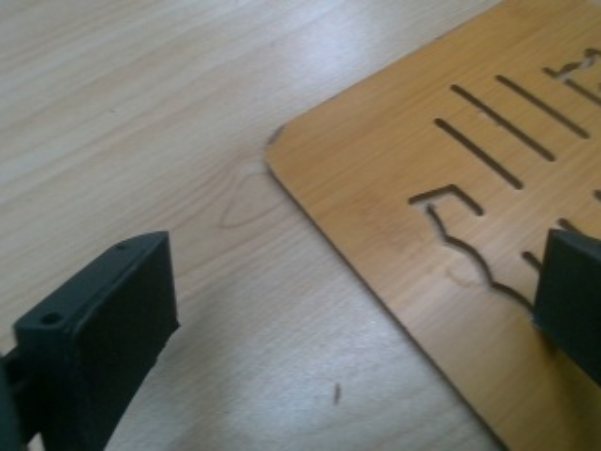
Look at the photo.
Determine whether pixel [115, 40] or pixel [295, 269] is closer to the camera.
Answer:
Pixel [295, 269].
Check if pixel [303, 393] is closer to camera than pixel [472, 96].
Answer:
Yep.
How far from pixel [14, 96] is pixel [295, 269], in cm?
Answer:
Around 13.5 cm.
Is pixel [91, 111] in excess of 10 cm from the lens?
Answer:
Yep.
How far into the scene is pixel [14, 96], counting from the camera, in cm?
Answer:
Around 15.9 cm.
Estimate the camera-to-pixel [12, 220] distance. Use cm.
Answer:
Around 12.9 cm.
